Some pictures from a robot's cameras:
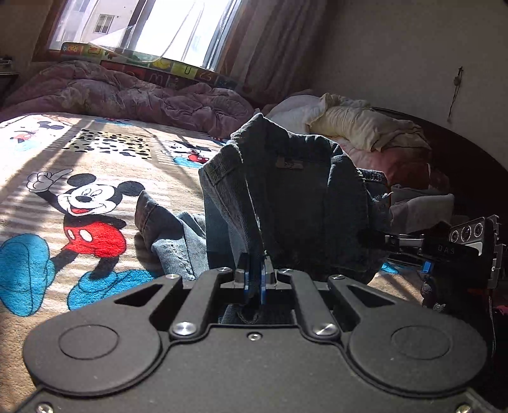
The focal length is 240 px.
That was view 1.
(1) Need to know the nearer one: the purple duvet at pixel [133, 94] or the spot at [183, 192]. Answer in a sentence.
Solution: From the camera's viewpoint, the closer of the purple duvet at pixel [133, 94] and the spot at [183, 192] is the spot at [183, 192].
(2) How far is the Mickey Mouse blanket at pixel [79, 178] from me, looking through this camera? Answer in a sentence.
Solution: The Mickey Mouse blanket at pixel [79, 178] is at a depth of 359 millimeters.
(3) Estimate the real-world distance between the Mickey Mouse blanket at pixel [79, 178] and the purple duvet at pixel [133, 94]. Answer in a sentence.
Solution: A string stretched from the Mickey Mouse blanket at pixel [79, 178] to the purple duvet at pixel [133, 94] would measure 1012 millimeters.
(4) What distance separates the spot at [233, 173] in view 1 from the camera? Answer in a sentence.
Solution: Seen from the camera, the spot at [233, 173] in view 1 lies at a depth of 136 millimeters.
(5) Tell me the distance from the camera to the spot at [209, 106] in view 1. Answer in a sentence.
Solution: The distance between the lens and the spot at [209, 106] in view 1 is 1368 millimeters.
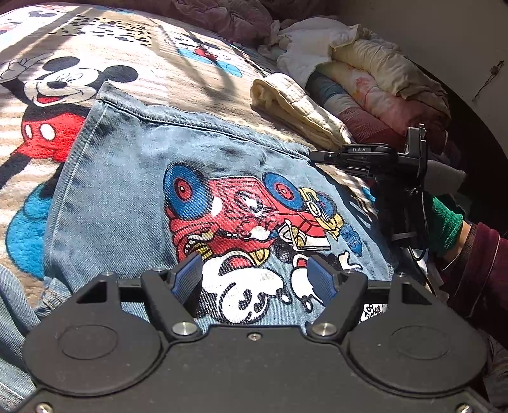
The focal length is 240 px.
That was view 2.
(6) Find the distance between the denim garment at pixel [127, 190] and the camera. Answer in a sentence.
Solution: By my estimate, the denim garment at pixel [127, 190] is 150 millimeters from the camera.
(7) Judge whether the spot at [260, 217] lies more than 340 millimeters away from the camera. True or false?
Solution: false
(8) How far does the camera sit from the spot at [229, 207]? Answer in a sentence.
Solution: The spot at [229, 207] appears at a camera distance of 194 millimeters.
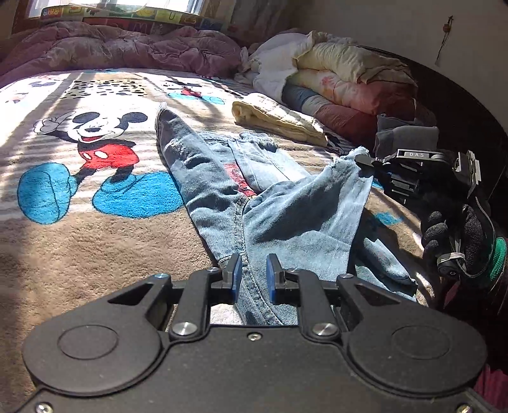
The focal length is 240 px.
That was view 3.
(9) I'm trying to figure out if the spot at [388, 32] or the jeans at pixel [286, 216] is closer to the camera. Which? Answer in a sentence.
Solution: Depth-wise, of the spot at [388, 32] and the jeans at pixel [286, 216], the nearer is the jeans at pixel [286, 216].
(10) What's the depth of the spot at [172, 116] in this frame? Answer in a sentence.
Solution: Measured from the camera, the spot at [172, 116] is 310 millimeters away.
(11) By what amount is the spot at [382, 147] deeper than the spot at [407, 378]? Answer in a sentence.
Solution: How much farther the spot at [382, 147] is than the spot at [407, 378] from the camera: 630 millimeters.
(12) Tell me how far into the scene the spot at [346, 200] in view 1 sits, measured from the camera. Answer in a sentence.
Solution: The estimated depth of the spot at [346, 200] in view 1 from the camera is 192 millimeters.
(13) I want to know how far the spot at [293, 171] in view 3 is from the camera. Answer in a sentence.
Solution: The picture puts the spot at [293, 171] in view 3 at a depth of 374 millimeters.
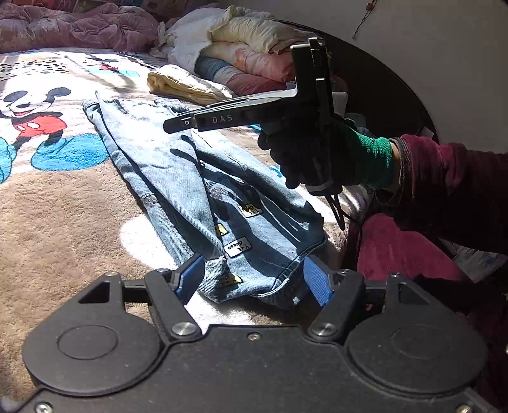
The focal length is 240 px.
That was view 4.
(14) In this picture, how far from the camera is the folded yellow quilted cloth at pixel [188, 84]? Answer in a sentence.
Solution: The camera is separated from the folded yellow quilted cloth at pixel [188, 84] by 557 millimeters.
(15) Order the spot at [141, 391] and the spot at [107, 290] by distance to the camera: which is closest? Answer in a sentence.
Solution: For the spot at [141, 391] versus the spot at [107, 290], closer to the camera is the spot at [141, 391].
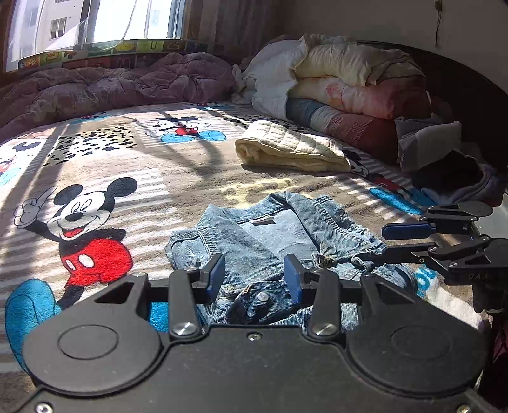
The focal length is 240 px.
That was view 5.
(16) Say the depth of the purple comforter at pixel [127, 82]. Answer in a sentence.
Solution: Along the camera's viewing axis, the purple comforter at pixel [127, 82] is 1014 millimeters out.
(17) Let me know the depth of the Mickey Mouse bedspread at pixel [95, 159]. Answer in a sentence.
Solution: The camera's distance to the Mickey Mouse bedspread at pixel [95, 159] comes out to 441 millimeters.
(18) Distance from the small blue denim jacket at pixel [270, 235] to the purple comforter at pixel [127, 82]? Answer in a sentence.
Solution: The purple comforter at pixel [127, 82] and the small blue denim jacket at pixel [270, 235] sit about 1233 millimeters from each other.
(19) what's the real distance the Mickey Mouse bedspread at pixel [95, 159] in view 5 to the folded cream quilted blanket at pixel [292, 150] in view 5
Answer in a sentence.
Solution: Between the Mickey Mouse bedspread at pixel [95, 159] in view 5 and the folded cream quilted blanket at pixel [292, 150] in view 5, the distance is 443 millimeters.
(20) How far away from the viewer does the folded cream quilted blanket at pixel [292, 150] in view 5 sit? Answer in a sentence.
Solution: Looking through the camera, the folded cream quilted blanket at pixel [292, 150] in view 5 is about 494 millimeters away.
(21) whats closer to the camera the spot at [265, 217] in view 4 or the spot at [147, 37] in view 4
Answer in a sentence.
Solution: Between the spot at [147, 37] in view 4 and the spot at [265, 217] in view 4, the nearer to the camera turns out to be the spot at [265, 217] in view 4.
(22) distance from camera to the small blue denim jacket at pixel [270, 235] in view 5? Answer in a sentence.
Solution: The camera's distance to the small blue denim jacket at pixel [270, 235] in view 5 comes out to 267 millimeters.
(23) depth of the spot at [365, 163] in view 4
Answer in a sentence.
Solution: From where the picture was taken, the spot at [365, 163] in view 4 is about 235 millimeters away.
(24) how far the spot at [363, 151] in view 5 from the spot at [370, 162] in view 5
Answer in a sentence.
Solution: A straight line from the spot at [363, 151] in view 5 to the spot at [370, 162] in view 5 would be 86 millimeters long.
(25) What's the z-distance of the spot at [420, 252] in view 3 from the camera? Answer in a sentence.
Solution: The range from the camera to the spot at [420, 252] in view 3 is 330 millimeters.
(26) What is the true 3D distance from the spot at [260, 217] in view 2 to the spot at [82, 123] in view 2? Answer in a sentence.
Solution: As the crow flies, the spot at [260, 217] in view 2 to the spot at [82, 123] in view 2 is 192 millimeters.
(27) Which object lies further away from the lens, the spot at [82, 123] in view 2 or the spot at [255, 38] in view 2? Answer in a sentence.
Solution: Of the spot at [82, 123] in view 2 and the spot at [255, 38] in view 2, the one farther from the camera is the spot at [255, 38] in view 2.
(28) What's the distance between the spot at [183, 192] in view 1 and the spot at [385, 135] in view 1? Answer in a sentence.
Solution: The Euclidean distance from the spot at [183, 192] in view 1 to the spot at [385, 135] in view 1 measures 743 millimeters.
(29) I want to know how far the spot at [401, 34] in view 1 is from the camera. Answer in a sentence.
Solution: By my estimate, the spot at [401, 34] in view 1 is 1106 millimeters from the camera.
